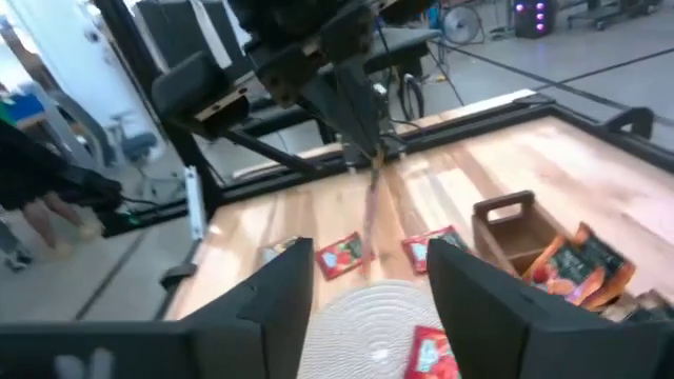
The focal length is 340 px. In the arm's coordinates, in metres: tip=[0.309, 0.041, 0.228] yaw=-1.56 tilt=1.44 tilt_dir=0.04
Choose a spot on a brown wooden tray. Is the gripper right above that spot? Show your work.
Brown wooden tray: at (513, 237)
Going straight down, the gripper lands: below the picture
Error right in the picture ≈ 0.155 m
Error up in the picture ≈ 0.251 m
Picture right, in the arm's axes = (cos(yaw), sin(yaw)) = (cos(-1.56), sin(-1.56)) = (0.011, -1.000)
Picture up, in the arm's axes = (-sin(yaw), cos(yaw)) = (1.000, 0.011)
Move = error right × picture right + error up × picture up = 0.155 × (0.011, -1.000) + 0.251 × (1.000, 0.011) = (0.253, -0.152) m
Goal = tip + move = (0.309, 0.041) + (0.253, -0.152) = (0.562, -0.111) m
Length of the move = √(0.253² + (-0.152)²) = 0.295 m
Lined up (within 0.02 m)? 0.295 ≥ 0.02, so no
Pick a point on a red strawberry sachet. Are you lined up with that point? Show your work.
Red strawberry sachet: at (415, 245)
Going straight down, the gripper lands: below the picture
Error right in the picture ≈ 0.039 m
Error up in the picture ≈ 0.283 m
Picture right, in the arm's axes = (cos(yaw), sin(yaw)) = (cos(-1.56), sin(-1.56)) = (0.011, -1.000)
Picture up, in the arm's axes = (-sin(yaw), cos(yaw)) = (1.000, 0.011)
Move = error right × picture right + error up × picture up = 0.039 × (0.011, -1.000) + 0.283 × (1.000, 0.011) = (0.283, -0.036) m
Goal = tip + move = (0.309, 0.041) + (0.283, -0.036) = (0.592, 0.005) m
Length of the move = √(0.283² + (-0.036)²) = 0.285 m
Lined up (within 0.02 m)? 0.285 ≥ 0.02, so no
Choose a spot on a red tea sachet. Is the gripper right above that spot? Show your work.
Red tea sachet: at (338, 257)
Going straight down, the gripper lands: below the picture
Error right in the picture ≈ -0.070 m
Error up in the picture ≈ 0.299 m
Picture right, in the arm's axes = (cos(yaw), sin(yaw)) = (cos(-1.56), sin(-1.56)) = (0.011, -1.000)
Picture up, in the arm's axes = (-sin(yaw), cos(yaw)) = (1.000, 0.011)
Move = error right × picture right + error up × picture up = -0.070 × (0.011, -1.000) + 0.299 × (1.000, 0.011) = (0.298, 0.073) m
Goal = tip + move = (0.309, 0.041) + (0.298, 0.073) = (0.607, 0.114) m
Length of the move = √(0.298² + 0.073²) = 0.307 m
Lined up (within 0.02 m)? 0.307 ≥ 0.02, so no
